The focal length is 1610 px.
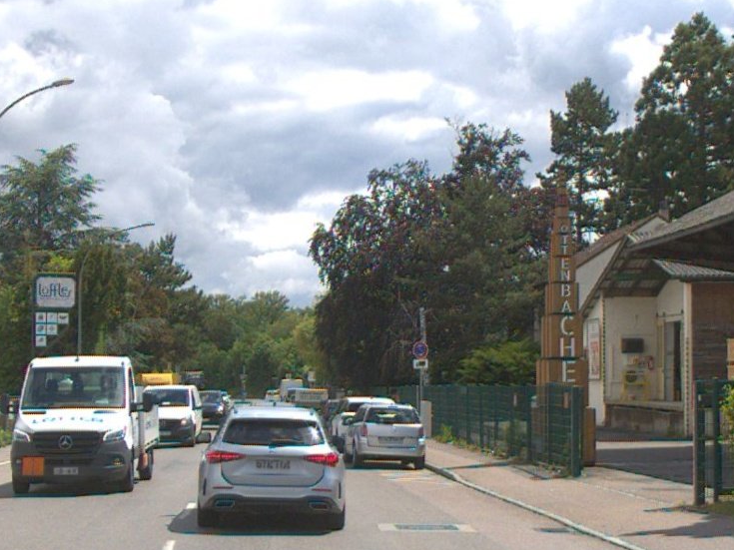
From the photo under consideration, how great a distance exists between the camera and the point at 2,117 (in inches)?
1777

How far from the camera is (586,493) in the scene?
2703cm

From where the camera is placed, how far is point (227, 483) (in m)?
18.4

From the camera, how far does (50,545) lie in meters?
17.3

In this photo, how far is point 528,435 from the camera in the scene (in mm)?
37678

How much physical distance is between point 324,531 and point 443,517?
330 cm

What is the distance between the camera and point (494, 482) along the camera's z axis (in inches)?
1229

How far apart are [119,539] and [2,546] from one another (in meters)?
1.39

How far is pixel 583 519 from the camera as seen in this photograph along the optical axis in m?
21.8

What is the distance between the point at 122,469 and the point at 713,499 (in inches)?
380

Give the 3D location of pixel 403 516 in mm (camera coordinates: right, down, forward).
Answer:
(514, 3164, 22039)

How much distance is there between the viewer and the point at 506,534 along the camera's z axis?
64.5 ft

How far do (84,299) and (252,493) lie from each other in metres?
60.9

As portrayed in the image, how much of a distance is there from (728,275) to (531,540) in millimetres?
33784

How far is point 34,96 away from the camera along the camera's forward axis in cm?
4515

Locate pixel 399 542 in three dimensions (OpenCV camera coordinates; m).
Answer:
(0.38, 2.89, 18.16)

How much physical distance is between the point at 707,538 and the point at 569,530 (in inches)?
103

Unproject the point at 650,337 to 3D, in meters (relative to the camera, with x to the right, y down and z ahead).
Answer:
(11.02, 2.34, 63.25)
